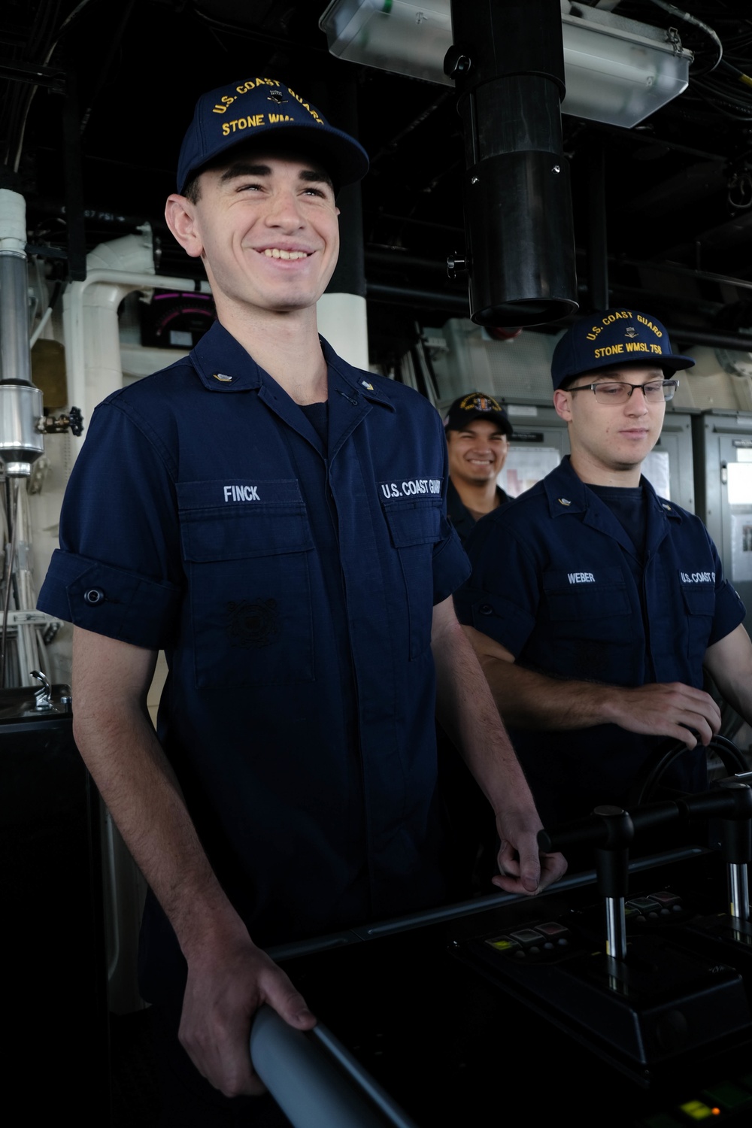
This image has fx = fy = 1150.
The estimated distance from point 356,398 to the ball cap at 263,123 is 0.28 metres.
The z-distance from the camera to point 335,601 is 1.11 metres.
Of the two, the eyeglasses at 627,389 and the ball cap at 263,123, the one nearest the camera is the ball cap.
The distance between the camera and point 356,398 comes out to 1.19 metres.
